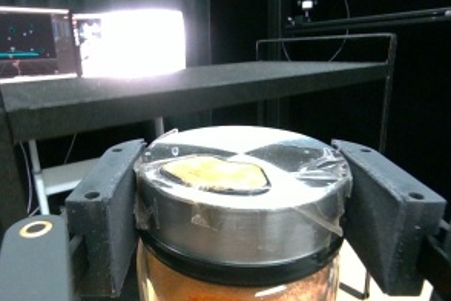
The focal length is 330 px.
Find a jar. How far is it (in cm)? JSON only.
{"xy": [252, 249], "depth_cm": 7.3}
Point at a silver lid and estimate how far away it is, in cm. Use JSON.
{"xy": [256, 223], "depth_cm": 7.1}
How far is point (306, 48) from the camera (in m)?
1.466
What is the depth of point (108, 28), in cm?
178.7
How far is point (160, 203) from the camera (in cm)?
7.9
